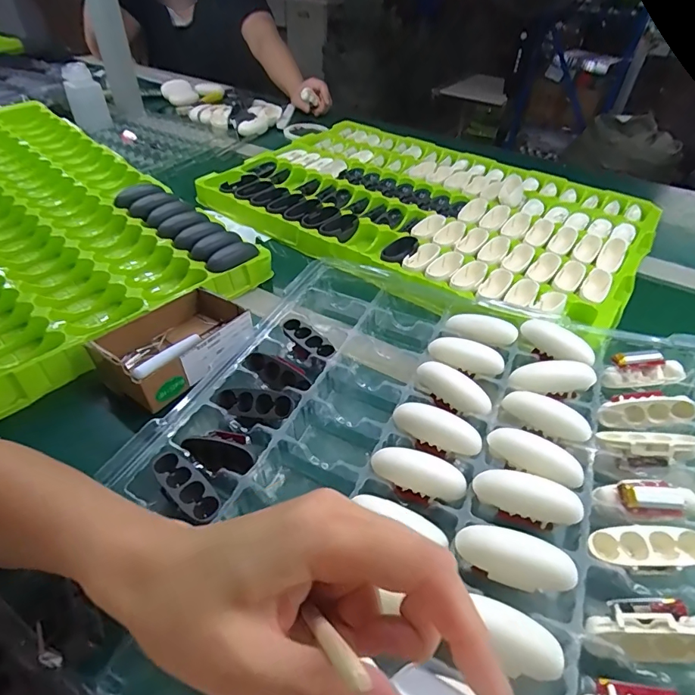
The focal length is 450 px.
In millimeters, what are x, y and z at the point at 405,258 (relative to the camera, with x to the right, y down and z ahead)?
(71, -109, 545)

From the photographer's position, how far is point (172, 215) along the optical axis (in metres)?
0.54

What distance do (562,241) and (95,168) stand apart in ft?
2.19

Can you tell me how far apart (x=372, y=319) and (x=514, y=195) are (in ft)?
1.10

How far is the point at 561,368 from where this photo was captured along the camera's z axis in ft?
1.23

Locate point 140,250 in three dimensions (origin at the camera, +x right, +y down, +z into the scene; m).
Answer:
(-0.247, -0.116, 0.532)

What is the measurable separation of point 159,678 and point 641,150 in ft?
7.25

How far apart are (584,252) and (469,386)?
34.3 centimetres

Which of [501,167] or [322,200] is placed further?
[501,167]

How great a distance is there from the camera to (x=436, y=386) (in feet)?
1.24

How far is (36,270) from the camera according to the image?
49.0cm

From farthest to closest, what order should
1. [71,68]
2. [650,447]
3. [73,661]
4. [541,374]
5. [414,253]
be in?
1. [71,68]
2. [414,253]
3. [541,374]
4. [650,447]
5. [73,661]

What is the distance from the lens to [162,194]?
557 millimetres

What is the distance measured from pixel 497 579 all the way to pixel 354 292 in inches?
13.32

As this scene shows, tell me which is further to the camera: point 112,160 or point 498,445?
point 112,160

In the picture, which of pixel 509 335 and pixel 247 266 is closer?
pixel 509 335

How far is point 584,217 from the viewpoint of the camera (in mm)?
644

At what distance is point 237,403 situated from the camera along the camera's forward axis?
36.3cm

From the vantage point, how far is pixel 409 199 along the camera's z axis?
66.9cm

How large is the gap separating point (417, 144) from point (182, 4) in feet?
2.80

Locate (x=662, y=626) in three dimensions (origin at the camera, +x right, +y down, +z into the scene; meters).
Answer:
(0.164, 0.145, 0.232)

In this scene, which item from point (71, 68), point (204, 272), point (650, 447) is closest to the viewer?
point (650, 447)

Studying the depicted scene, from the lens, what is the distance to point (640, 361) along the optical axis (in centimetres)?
38.4
